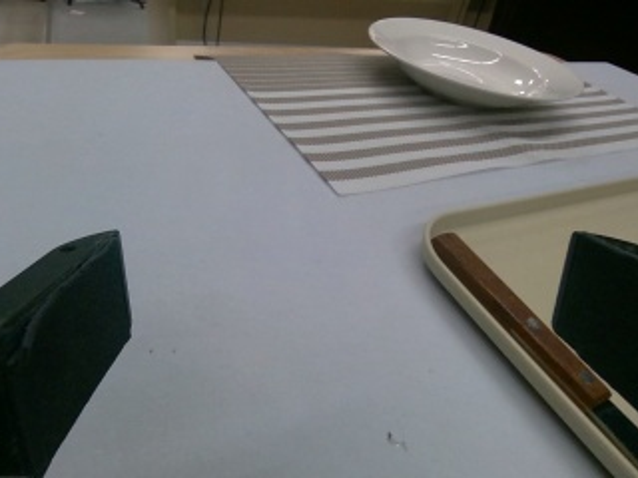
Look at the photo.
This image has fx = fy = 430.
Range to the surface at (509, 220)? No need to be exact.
27 cm
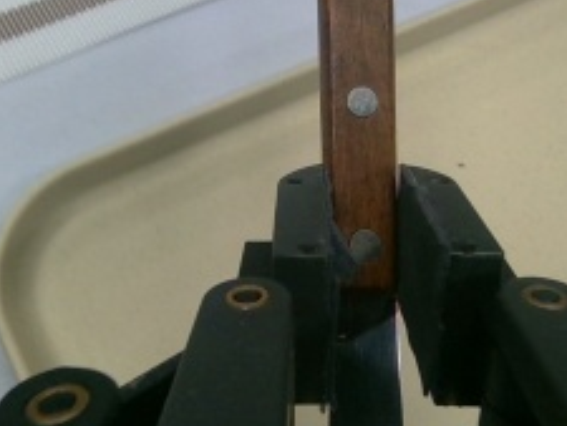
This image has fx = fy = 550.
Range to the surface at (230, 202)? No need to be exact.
17 cm
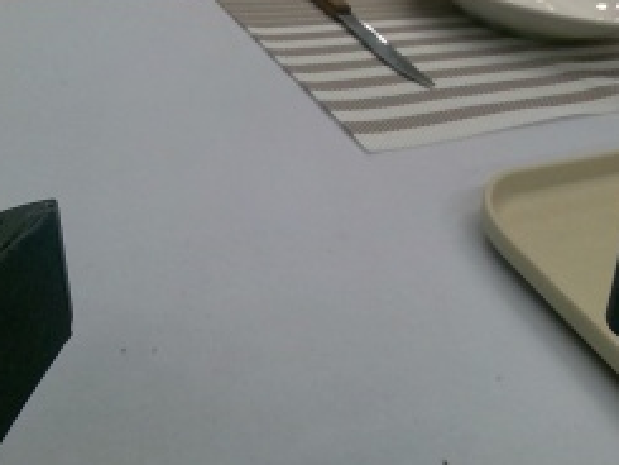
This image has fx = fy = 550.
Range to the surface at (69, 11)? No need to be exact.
33 cm
